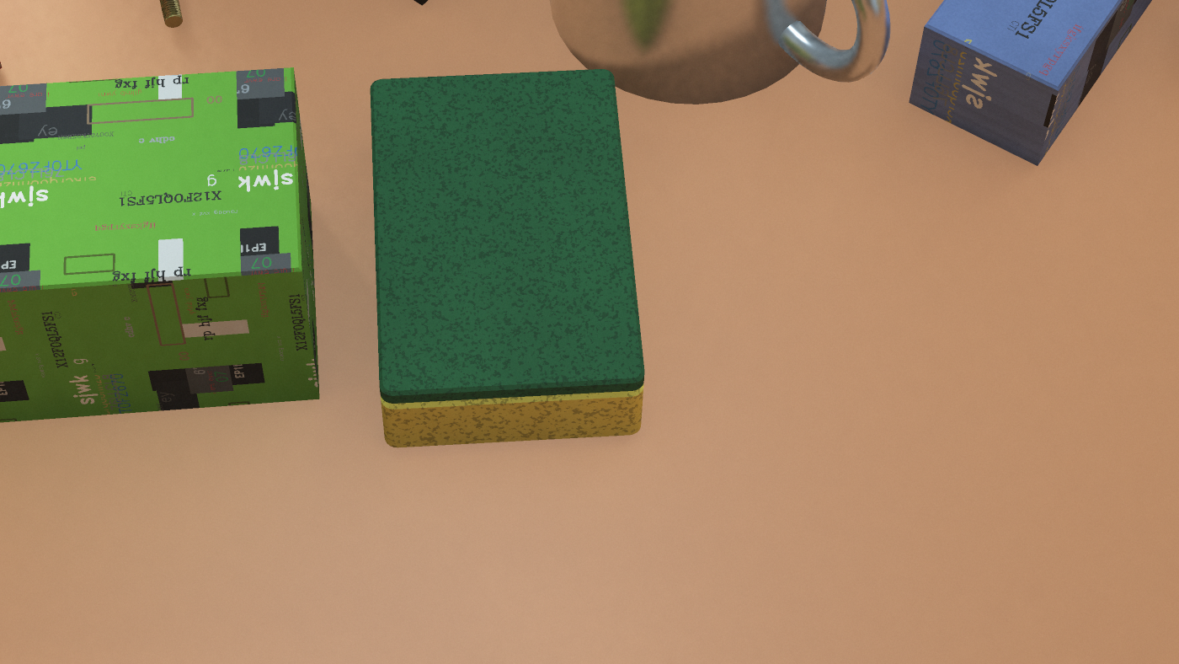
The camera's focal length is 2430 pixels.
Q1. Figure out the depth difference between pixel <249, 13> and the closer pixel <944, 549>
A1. 10.6cm.

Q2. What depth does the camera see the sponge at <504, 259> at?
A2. 69.8cm.

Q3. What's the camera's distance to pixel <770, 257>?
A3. 73.8cm.

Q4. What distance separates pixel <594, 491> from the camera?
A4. 69.1cm.

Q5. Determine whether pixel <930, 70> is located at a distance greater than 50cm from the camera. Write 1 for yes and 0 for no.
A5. 1

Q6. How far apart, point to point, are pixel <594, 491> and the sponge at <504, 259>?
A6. 7.1cm.

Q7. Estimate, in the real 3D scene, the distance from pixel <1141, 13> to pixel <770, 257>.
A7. 15.8cm.

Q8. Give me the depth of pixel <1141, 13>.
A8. 79.2cm.

